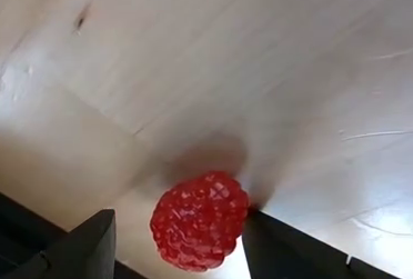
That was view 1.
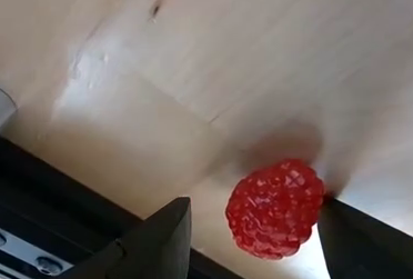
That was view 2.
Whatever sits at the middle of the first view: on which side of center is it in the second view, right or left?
right
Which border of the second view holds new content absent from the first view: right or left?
left
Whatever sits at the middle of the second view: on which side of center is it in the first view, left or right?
left
